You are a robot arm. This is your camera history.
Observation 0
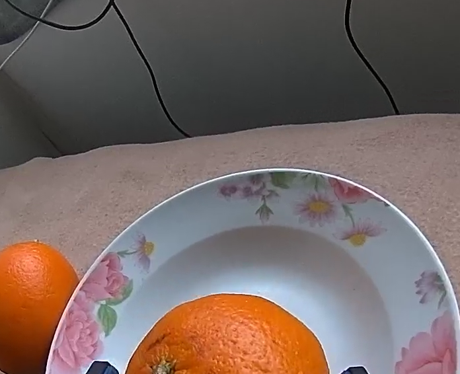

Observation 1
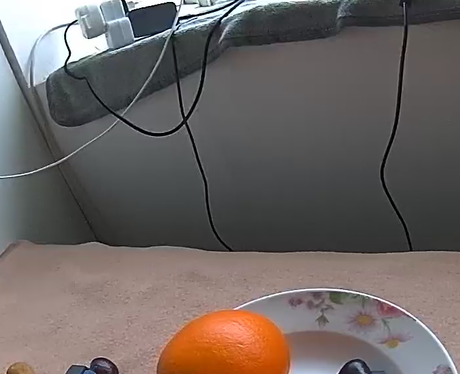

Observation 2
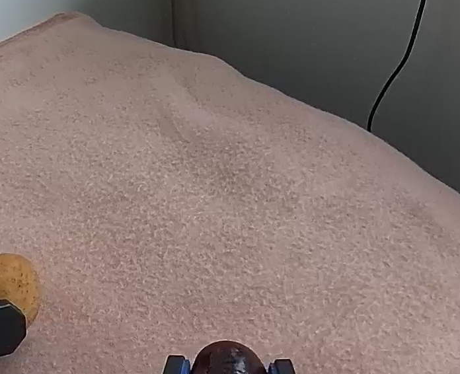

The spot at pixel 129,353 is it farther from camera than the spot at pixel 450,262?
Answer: no
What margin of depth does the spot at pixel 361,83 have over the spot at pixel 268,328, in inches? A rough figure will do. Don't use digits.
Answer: eight inches
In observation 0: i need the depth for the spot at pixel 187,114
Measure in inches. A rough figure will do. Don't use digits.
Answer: nineteen inches
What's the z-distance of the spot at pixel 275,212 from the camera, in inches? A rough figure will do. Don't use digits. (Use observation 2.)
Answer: seven inches
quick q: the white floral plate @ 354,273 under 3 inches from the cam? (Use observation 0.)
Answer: no
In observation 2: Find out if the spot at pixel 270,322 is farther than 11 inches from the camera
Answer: no
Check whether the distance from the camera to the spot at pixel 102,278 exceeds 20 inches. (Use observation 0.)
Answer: no
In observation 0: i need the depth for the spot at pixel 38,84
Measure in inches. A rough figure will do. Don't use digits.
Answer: twenty-one inches
